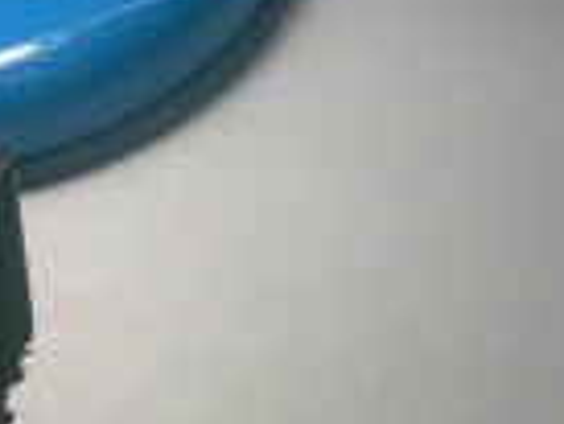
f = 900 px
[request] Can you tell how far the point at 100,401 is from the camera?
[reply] 0.149 metres
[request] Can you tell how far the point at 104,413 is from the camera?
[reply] 0.147 metres
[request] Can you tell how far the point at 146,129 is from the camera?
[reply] 0.180 metres
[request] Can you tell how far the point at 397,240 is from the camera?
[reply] 0.161 metres
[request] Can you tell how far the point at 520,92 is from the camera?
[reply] 0.178 metres
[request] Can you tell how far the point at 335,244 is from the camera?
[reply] 0.161 metres
